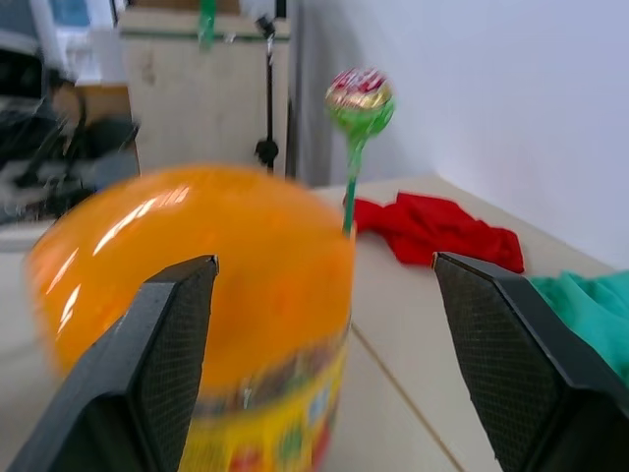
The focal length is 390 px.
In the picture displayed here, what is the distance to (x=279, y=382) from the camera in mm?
160

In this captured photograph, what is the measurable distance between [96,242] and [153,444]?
0.13 metres

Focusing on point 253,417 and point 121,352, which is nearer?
point 121,352

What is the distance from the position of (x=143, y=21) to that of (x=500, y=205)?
0.85m

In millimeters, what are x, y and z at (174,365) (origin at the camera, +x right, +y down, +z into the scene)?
(-24, 24, 70)

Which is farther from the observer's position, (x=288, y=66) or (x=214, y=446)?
(x=288, y=66)

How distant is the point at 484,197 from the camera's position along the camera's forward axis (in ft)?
2.39

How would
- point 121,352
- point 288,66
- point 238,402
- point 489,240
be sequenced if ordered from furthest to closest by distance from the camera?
1. point 288,66
2. point 489,240
3. point 238,402
4. point 121,352

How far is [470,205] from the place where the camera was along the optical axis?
70.6 centimetres

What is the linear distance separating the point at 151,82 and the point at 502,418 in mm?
1034

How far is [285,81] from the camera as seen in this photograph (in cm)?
103.9

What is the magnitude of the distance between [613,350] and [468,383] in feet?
1.18

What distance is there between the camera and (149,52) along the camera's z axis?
0.90m

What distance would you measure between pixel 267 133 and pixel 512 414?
1.08 metres

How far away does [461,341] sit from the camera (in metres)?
0.09

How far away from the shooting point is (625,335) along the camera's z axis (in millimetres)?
349

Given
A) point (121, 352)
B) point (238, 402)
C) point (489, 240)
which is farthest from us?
point (489, 240)

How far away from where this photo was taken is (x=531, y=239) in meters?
0.60

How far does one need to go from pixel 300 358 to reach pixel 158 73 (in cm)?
94.8

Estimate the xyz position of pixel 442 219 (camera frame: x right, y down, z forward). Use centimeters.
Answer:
(19.5, -2.3, 56.6)

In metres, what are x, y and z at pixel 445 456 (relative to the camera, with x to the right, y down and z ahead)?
(0.100, 0.163, 0.282)

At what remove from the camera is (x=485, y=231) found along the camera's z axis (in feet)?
1.76

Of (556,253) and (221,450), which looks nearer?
(221,450)
